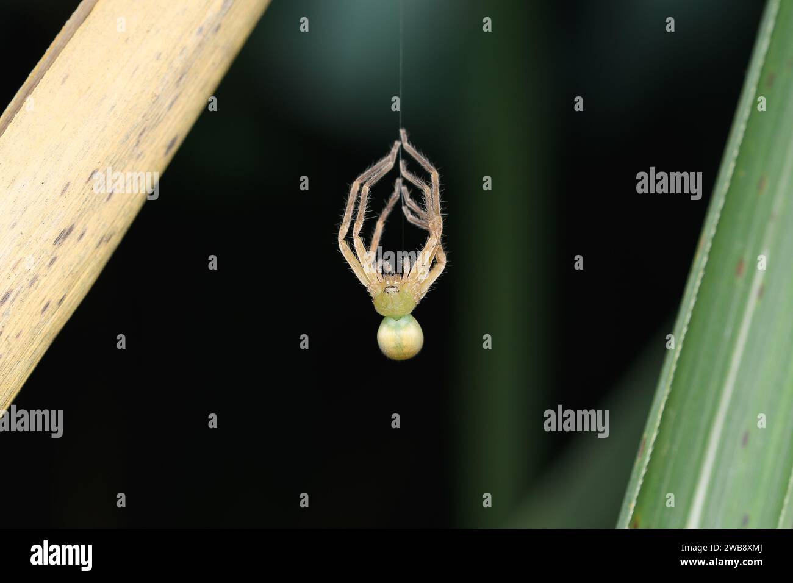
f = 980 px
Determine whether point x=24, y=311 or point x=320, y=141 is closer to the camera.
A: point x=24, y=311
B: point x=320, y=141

A

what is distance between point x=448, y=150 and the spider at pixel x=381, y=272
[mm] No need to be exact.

14 millimetres.

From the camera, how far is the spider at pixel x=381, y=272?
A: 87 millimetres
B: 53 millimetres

A

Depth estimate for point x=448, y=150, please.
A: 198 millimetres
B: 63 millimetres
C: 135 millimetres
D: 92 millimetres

D

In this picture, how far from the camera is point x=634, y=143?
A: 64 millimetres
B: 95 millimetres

B

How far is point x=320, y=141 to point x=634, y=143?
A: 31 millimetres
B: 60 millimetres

A

